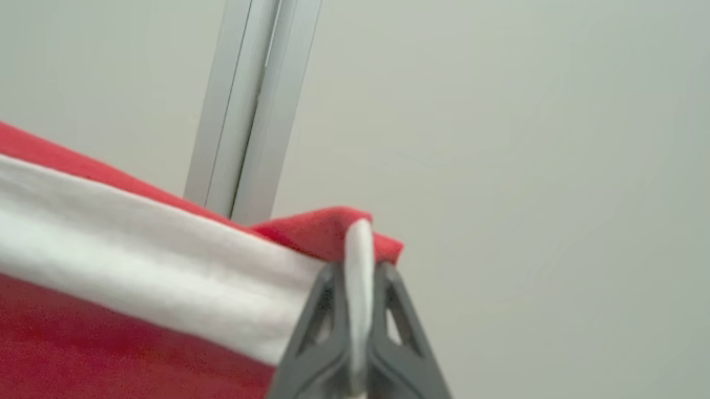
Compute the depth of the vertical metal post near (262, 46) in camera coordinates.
I'd estimate 40.9 cm.
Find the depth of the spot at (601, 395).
Close to 36.3 cm.
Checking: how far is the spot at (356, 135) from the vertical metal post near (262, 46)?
I'd say 10.3 cm.
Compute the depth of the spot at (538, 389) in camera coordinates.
The camera is 36.7 cm from the spot at (538, 389).
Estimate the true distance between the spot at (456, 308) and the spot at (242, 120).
Straight line: 21.6 cm.
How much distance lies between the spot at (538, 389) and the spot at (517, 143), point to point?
About 18.3 cm.
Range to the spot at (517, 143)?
Its depth is about 38.1 cm.
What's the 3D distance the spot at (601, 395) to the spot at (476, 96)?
Around 24.1 cm.
